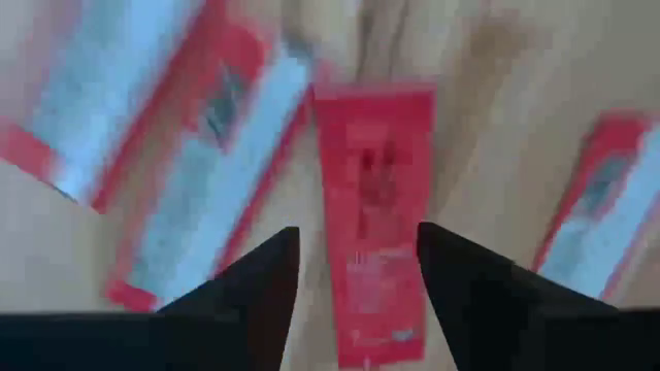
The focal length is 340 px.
[request] gap between jaw tips and the red packet @ (354, 111)?
[1] 0.020 m
[2] 0.043 m
[reply] [2]
